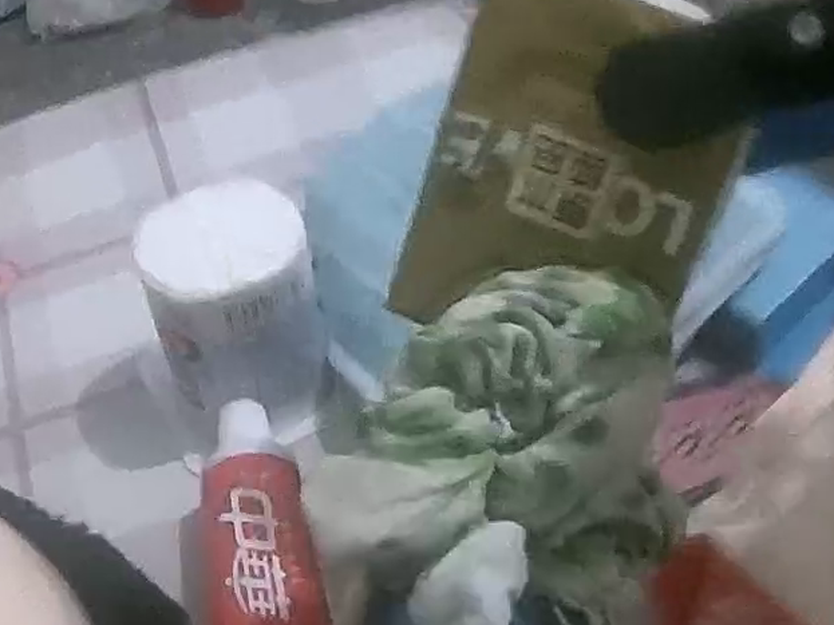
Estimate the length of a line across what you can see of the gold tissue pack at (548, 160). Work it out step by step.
True size ≈ 5.1 cm
Edge pixels: (438, 126), (719, 214)
Size in pixels = √((719 - 438)² + (214 - 126)²) = 294 px
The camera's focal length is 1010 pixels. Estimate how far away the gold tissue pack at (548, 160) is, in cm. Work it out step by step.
Distance = focal length × true size / size in pixels = 1010 × 5.1 / 294 = 17.5 cm
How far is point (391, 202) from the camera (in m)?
0.328
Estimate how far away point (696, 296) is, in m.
0.295
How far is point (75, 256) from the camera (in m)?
0.361
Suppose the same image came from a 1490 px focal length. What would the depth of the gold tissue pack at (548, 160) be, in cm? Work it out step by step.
Distance = focal length × true size / size in pixels = 1490 × 5.1 / 294 = 25.8 cm
